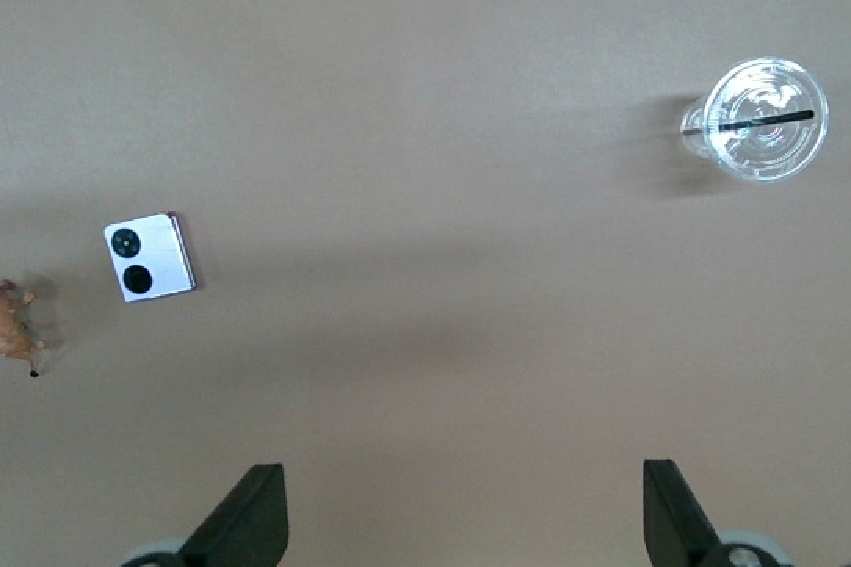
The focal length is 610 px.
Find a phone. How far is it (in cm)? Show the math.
Pixel: (151, 263)
Opposite edges: (140, 218), (159, 296)
Apparent size = sqrt((159 - 140)^2 + (296 - 218)^2) = 80 px
Actual size ≈ 8.5 cm
Distance from the camera = focal length * actual size / apparent size = 610 * 8.5 / 80 = 64.8 cm
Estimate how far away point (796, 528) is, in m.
0.683
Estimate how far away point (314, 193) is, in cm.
63.8
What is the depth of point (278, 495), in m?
0.149
